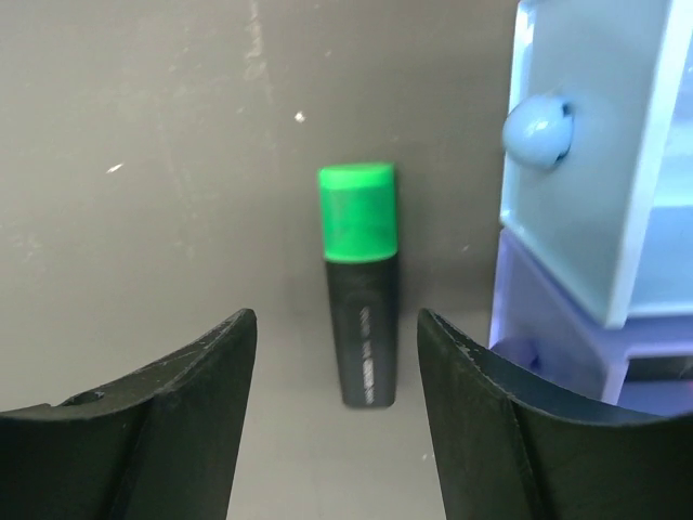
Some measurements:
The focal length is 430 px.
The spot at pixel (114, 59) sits 0.14 meters from the camera.
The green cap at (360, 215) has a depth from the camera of 0.15 meters.
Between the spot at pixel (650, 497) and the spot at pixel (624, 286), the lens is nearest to the spot at pixel (650, 497).
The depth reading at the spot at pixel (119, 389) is 0.08 meters.
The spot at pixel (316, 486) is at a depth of 0.22 meters.
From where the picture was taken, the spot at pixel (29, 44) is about 0.14 meters away.
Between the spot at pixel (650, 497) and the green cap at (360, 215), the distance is 0.12 meters.
